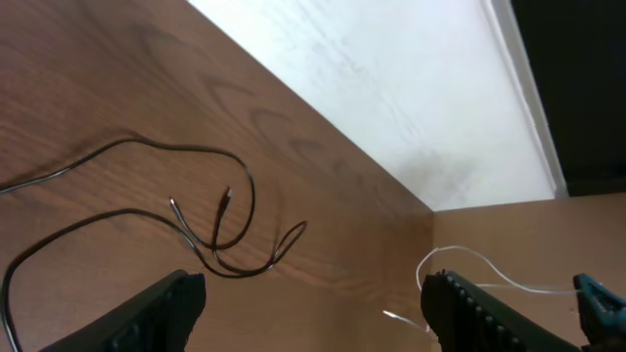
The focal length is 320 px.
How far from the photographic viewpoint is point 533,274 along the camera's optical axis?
2.816 feet

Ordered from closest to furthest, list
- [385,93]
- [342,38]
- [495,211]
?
[342,38]
[385,93]
[495,211]

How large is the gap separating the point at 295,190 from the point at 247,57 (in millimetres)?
255

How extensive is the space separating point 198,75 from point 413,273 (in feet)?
2.570

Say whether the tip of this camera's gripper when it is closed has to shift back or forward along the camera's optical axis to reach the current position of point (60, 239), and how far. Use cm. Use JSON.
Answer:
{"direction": "forward", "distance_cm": 23.0}

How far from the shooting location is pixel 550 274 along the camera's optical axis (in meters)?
0.834

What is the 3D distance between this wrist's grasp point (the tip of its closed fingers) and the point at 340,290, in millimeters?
606

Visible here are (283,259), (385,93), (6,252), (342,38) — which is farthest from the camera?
(385,93)

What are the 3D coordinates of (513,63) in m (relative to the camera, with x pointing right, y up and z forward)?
(0.319, 0.183, 0.509)

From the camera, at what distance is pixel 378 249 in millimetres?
802

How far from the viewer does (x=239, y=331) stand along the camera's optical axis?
468 millimetres

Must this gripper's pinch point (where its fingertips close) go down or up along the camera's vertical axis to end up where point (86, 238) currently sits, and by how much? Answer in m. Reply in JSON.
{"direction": "down", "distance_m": 0.034}

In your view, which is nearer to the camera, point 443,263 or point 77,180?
point 77,180

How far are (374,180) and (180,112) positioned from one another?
52.9cm

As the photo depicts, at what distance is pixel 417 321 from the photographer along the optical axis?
2.978 ft

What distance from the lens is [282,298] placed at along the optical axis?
53.9 cm

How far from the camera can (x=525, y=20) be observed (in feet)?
1.639

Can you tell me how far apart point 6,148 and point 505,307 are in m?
0.418

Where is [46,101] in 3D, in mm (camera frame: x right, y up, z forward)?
(-286, 80, 334)

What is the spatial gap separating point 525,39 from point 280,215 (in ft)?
1.698

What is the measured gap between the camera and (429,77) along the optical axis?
0.556m

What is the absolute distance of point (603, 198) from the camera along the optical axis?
81.6 centimetres

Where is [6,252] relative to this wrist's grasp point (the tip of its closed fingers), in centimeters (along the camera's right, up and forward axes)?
(-28.8, -3.8, 20.0)

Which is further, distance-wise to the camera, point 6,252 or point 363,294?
point 363,294

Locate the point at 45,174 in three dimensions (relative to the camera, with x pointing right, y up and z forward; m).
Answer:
(-0.278, 0.002, 0.324)

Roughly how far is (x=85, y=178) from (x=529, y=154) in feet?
2.745
